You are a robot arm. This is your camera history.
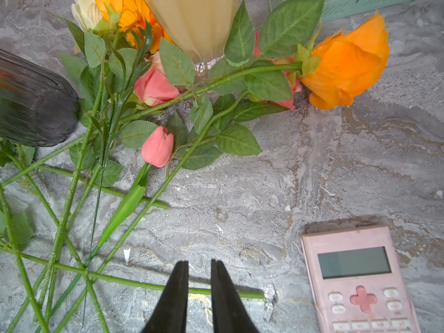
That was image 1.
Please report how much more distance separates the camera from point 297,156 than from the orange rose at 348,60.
Roughly 60 mm.
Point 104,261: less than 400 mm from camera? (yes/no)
Yes.
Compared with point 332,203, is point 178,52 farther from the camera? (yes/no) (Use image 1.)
No.
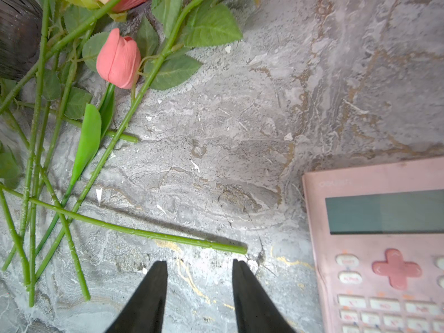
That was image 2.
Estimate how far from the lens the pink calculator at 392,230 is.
Roughly 127 mm.
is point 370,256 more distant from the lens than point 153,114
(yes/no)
No.
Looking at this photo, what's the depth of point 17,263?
Roughly 250 mm.
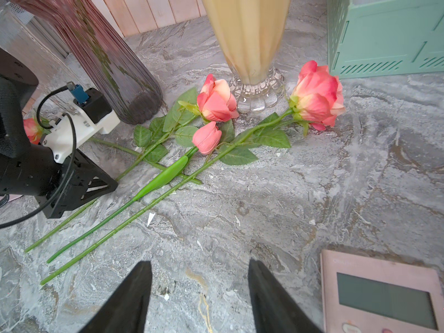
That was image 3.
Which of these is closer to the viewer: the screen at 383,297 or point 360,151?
The screen at 383,297.
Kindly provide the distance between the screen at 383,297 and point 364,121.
Roughly 184 mm.
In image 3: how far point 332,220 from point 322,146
Roughly 88 mm.
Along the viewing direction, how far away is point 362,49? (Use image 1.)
Roughly 165 mm.
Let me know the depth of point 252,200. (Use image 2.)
Roughly 162 mm.
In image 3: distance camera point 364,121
Roughly 259 mm.
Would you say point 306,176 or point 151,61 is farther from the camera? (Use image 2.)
Point 151,61.
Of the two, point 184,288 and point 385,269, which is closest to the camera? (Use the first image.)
Point 184,288.
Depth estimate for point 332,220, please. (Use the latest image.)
Roughly 218 mm.
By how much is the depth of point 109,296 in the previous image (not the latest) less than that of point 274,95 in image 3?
92 mm.
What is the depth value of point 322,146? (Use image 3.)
Roughly 257 mm.
